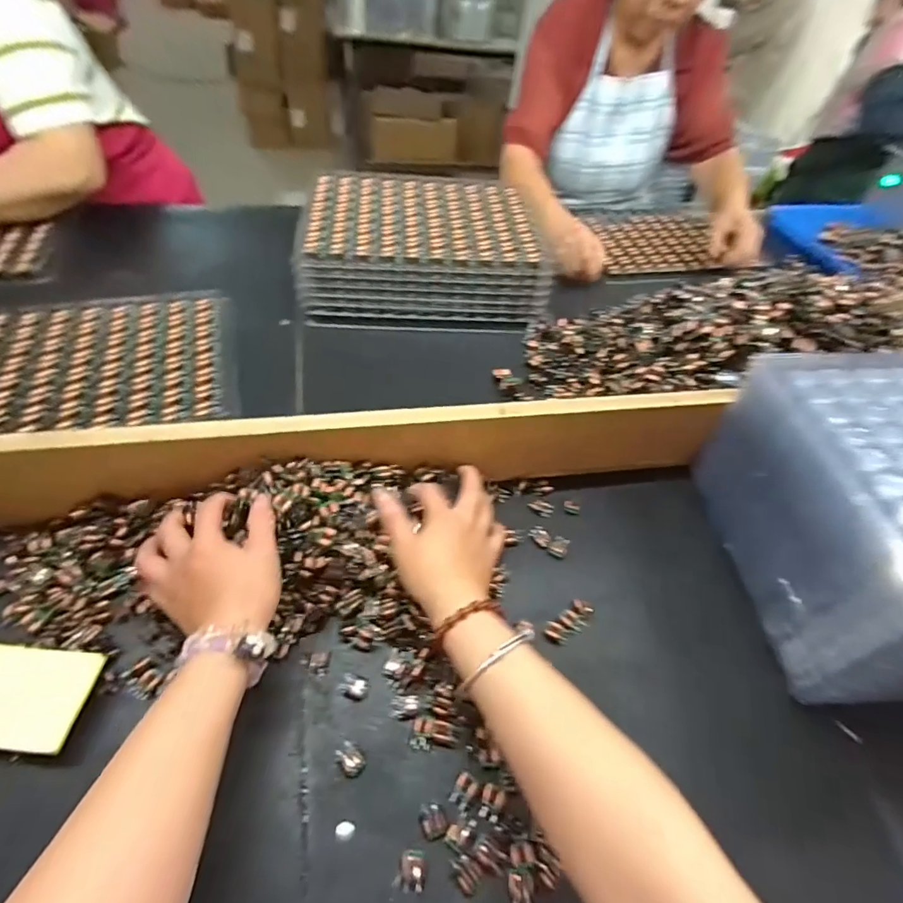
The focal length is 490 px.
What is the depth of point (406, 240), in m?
0.68
